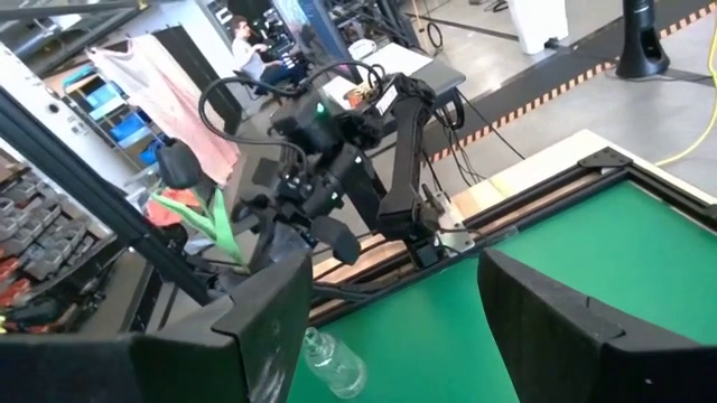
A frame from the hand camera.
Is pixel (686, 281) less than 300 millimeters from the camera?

Nope

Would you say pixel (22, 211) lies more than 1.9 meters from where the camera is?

Yep

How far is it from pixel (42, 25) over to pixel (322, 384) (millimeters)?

I get 5387 millimeters.

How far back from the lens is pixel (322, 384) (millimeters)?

The depth is 603 millimeters.

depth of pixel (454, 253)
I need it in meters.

Looks like 0.664 meters.

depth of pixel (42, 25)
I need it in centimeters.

Approximately 398.2 centimeters.

